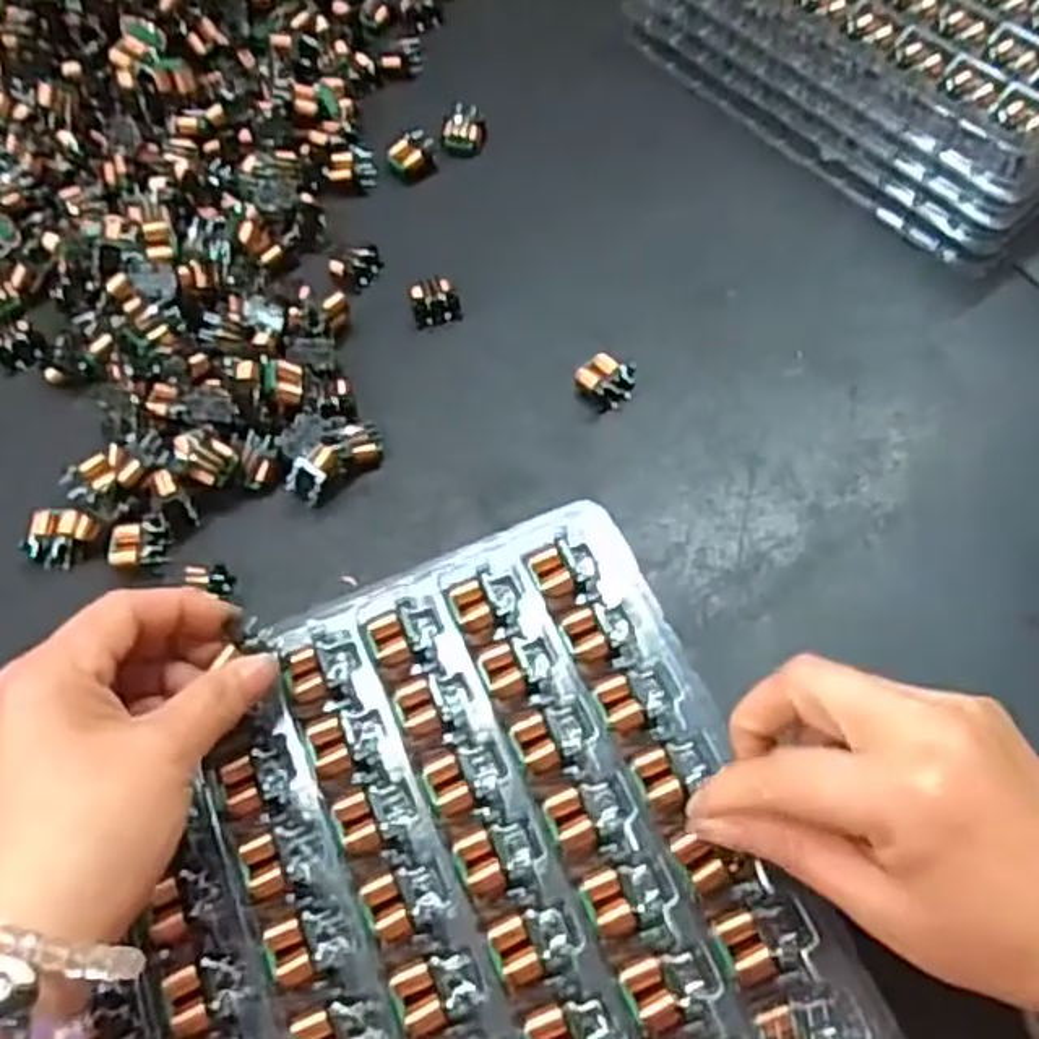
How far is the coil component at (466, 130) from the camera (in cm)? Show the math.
Edge pixels: (463, 103), (463, 158)
Real size: about 2.8 cm
Size in the image = 158 - 103 = 55 px
Focal length: about 960 px
Distance from the camera = focal length * real size / size in the image = 960 * 2.8 / 55 = 48.9 cm
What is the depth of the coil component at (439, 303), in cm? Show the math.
Edge pixels: (411, 309), (460, 298)
Real size: about 2.4 cm
Size in the image = sqrt((460 - 411)^2 + (309 - 298)^2) = 50 px
Distance from the camera = focal length * real size / size in the image = 960 * 2.4 / 50 = 46.1 cm
